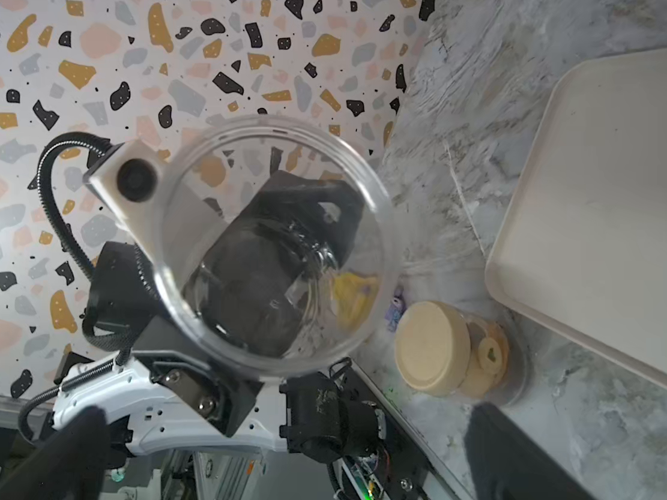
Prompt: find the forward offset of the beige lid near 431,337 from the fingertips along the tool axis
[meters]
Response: roughly 0.228 meters

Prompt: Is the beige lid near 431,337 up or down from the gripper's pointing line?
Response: down

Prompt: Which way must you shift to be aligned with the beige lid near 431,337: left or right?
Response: right

